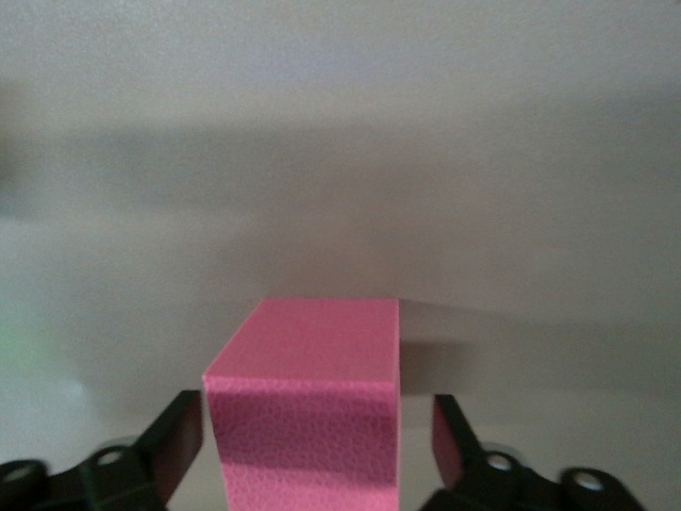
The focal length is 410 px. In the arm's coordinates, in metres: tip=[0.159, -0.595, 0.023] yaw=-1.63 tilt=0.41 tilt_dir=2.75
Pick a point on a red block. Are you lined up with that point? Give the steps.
Red block: pixel (309, 421)
Going straight down, the gripper lands at: (317, 416)
Offset right in the picture ≈ 0.004 m
Offset up in the picture ≈ 0.031 m
Picture right, in the arm's axes = (cos(yaw), sin(yaw)) = (cos(-1.63), sin(-1.63)) = (-0.059, -0.998)
Picture up, in the arm's axes = (-sin(yaw), cos(yaw)) = (0.998, -0.059)
Move = offset right · picture right + offset up · picture up = 0.004 · (-0.059, -0.998) + 0.031 · (0.998, -0.059) = (0.031, -0.006) m
New position = tip + move = (0.159, -0.595) + (0.031, -0.006) = (0.190, -0.601) m
Distance to move = √(0.031² + (-0.006)²) = 0.032 m
Lined up (within 0.02 m)? 0.032 ≥ 0.02, so no
